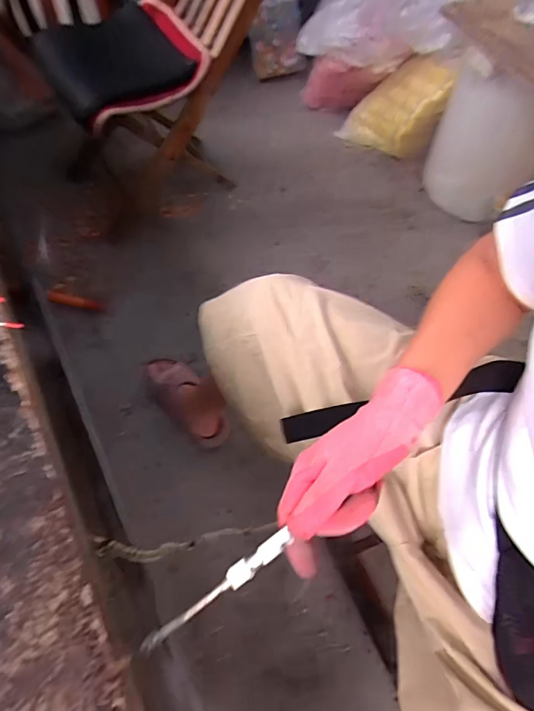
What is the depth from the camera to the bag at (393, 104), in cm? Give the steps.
Edges: (429, 55), (385, 154)
Physical size across the view: about 34.0 cm
Size in pixels = sqrt((429 - 385)^2 + (154 - 55)^2) = 108 px
Focal length: about 450 px
Depth = focal length * physical size / size in pixels = 450 * 34.0 / 108 = 141.7 cm
